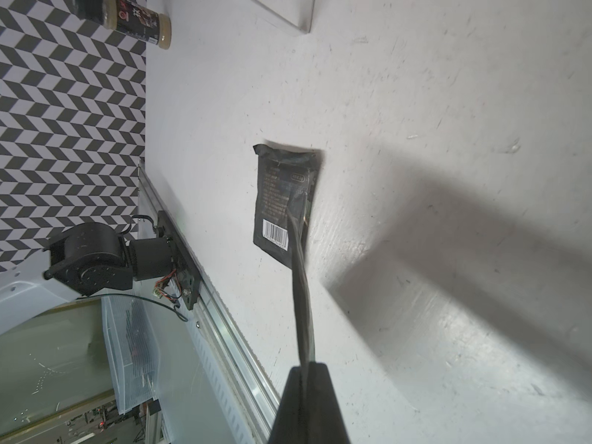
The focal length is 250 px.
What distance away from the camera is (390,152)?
0.138 m

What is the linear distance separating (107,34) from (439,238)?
60.5 cm

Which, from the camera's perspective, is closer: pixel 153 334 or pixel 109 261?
pixel 109 261

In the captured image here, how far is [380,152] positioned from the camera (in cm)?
14.2

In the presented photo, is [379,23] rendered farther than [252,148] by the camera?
No

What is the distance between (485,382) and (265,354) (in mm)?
180

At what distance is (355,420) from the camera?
6.49 inches

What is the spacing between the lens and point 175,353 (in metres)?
0.450

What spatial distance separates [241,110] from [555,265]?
0.785ft

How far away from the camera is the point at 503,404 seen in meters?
0.107

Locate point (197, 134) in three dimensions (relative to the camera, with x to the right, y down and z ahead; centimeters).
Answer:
(-12.7, -10.4, 31.9)

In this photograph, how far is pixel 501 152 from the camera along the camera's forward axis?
0.105 m

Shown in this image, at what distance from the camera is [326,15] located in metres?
0.163

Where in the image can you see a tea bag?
(300, 292)

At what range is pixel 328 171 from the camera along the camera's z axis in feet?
0.554

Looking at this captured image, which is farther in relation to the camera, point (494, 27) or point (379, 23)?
point (379, 23)

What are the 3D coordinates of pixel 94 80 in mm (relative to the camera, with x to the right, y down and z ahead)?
(-377, -246, 460)

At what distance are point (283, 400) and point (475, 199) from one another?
10.9 cm
